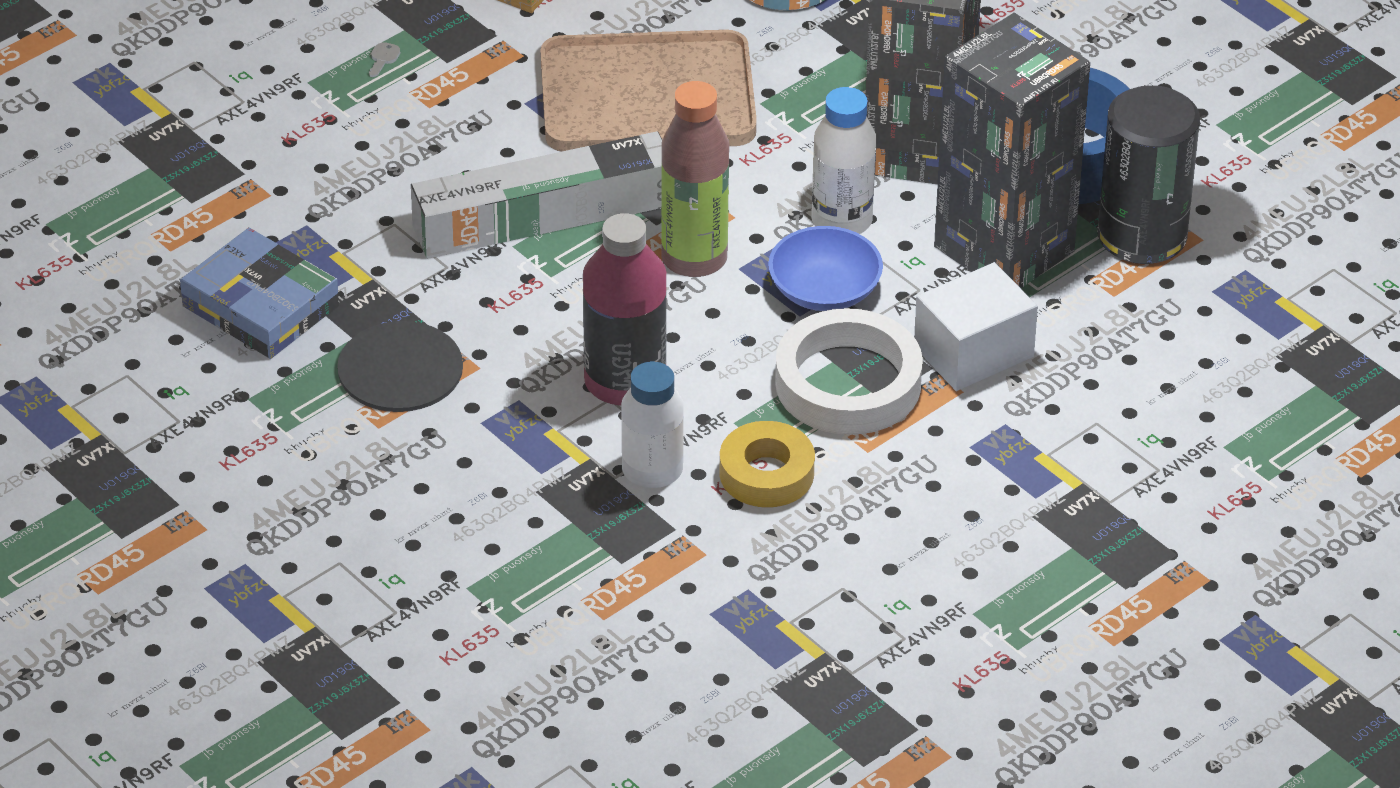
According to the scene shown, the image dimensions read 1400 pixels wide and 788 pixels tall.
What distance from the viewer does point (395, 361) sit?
3364 mm

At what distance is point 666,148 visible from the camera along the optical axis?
3368 mm

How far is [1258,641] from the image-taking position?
3.182m

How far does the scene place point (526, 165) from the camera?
3.457 meters

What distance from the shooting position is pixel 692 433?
10.892 ft

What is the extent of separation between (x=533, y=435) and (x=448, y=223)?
20.0 cm

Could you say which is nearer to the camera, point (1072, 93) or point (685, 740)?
point (685, 740)

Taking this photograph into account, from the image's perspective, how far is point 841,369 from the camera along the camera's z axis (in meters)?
3.367

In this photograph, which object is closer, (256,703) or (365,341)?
(256,703)

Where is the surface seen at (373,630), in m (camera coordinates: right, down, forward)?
(-0.220, 0.159, 3.183)

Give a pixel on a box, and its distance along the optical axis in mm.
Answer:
(1011, 150), 3328 mm

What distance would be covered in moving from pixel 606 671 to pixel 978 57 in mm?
525

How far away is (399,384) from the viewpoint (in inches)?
131.78

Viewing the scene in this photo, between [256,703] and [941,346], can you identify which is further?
[941,346]

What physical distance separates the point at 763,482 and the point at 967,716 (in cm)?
24.0

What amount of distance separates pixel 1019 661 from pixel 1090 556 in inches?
4.38

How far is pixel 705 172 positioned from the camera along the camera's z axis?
3.365 meters

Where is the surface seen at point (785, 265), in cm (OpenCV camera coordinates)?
(6.2, -9.3, 342.8)
